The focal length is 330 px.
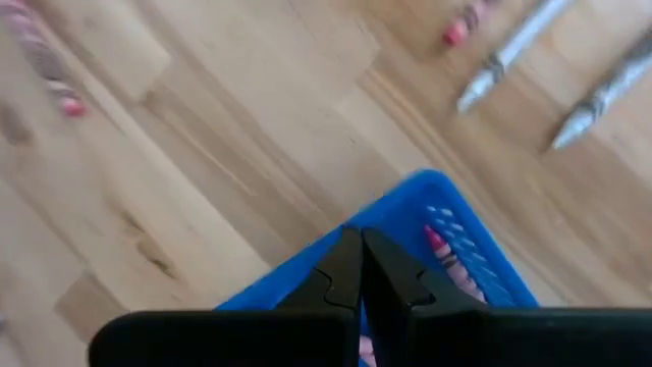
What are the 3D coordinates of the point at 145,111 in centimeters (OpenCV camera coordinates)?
(-11.2, -4.2, 19.5)

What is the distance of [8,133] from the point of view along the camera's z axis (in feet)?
0.701

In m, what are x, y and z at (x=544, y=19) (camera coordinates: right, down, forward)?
(0.100, -0.077, 0.154)

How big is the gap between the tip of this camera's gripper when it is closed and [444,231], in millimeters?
65

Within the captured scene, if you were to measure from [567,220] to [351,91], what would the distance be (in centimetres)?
12.4

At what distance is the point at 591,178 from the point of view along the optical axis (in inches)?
6.11

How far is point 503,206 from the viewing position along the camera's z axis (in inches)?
6.43

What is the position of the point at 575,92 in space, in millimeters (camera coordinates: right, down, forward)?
(114, -43, 154)

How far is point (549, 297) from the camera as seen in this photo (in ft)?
0.531

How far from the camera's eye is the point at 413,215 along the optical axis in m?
0.160

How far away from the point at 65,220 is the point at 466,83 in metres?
0.253

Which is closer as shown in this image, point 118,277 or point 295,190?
point 295,190

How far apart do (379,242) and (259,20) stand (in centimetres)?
14.8

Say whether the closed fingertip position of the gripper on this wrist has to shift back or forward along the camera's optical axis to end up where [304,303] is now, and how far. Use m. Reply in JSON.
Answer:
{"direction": "back", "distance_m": 0.050}

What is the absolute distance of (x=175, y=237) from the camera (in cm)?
19.7

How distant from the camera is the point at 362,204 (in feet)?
0.577

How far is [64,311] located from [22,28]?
0.183 metres

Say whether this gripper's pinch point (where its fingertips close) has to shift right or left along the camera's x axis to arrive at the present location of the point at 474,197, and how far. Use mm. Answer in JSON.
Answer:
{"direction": "right", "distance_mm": 61}

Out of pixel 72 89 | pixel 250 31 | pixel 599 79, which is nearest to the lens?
pixel 599 79

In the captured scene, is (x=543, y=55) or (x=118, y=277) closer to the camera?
(x=543, y=55)

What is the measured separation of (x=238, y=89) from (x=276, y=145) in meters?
0.038

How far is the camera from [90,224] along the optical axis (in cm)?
20.7

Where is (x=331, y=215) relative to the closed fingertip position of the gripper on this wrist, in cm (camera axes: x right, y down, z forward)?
(-1.1, -0.1, 7.0)

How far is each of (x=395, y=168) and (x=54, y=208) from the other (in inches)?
8.56

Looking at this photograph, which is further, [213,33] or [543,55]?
[213,33]

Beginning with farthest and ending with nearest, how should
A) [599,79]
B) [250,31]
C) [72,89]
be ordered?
[72,89], [250,31], [599,79]

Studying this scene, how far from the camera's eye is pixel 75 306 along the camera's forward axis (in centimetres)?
21.2
